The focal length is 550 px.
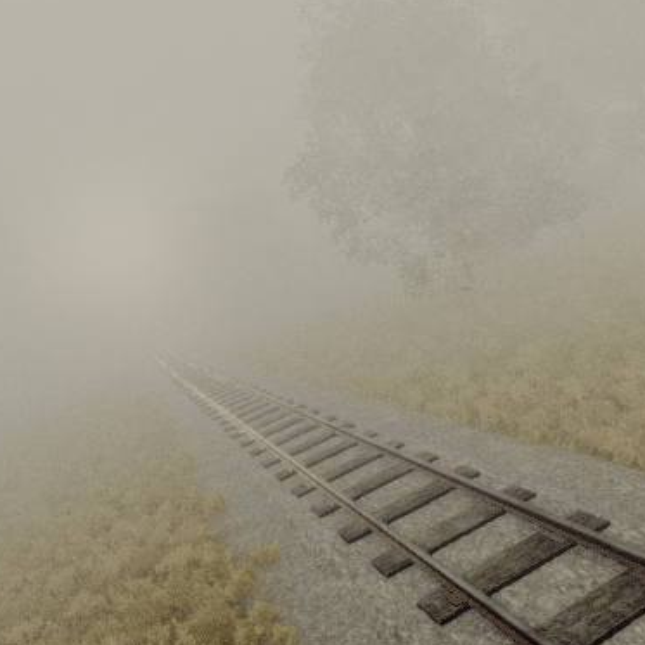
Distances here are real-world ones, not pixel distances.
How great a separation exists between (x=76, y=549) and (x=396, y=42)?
26622 millimetres

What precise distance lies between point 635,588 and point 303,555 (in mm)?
4699

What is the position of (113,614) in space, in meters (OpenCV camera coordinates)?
(-3.86, 5.31, 9.95)

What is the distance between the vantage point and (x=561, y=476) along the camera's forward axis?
29.9ft

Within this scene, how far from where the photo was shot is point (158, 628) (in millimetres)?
8766

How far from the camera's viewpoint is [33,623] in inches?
413

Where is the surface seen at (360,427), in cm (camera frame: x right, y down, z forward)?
(83, 256, 1393)

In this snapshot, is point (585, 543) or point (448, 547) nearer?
point (585, 543)

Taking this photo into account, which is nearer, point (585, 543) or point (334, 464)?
point (585, 543)

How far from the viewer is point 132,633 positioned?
28.5ft

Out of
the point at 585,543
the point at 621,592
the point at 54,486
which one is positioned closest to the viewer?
the point at 621,592

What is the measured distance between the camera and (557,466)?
944cm

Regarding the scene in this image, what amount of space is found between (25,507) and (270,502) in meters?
11.7

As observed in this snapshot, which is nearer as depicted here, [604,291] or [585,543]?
[585,543]

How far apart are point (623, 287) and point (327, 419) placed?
11.5 m

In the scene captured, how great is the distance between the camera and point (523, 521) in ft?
26.1

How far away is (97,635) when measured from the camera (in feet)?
29.2

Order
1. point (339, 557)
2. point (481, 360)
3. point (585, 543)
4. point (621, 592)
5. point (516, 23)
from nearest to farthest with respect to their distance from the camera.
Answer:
point (621, 592) → point (585, 543) → point (339, 557) → point (481, 360) → point (516, 23)

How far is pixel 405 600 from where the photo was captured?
7.07 m

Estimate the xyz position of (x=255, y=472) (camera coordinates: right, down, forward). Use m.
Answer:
(-1.69, 3.58, 13.33)

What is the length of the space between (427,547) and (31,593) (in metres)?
8.96

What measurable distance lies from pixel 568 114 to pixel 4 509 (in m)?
34.0
